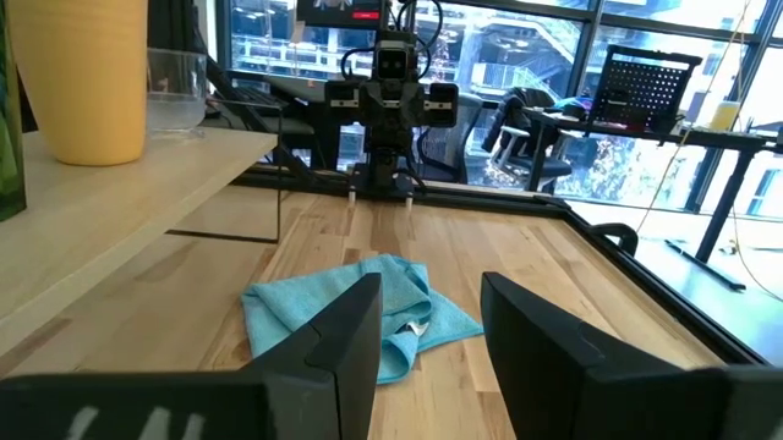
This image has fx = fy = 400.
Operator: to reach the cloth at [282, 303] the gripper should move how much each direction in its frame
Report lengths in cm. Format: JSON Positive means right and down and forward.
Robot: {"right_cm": -12.3, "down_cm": 15.2, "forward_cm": 23.6}
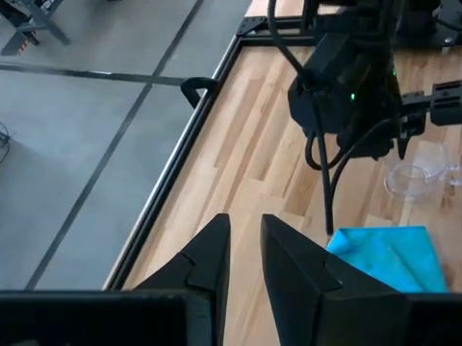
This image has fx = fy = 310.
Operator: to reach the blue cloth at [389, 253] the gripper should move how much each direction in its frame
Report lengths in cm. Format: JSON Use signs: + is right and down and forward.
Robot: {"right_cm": 21.9, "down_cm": 19.0, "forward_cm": 26.8}
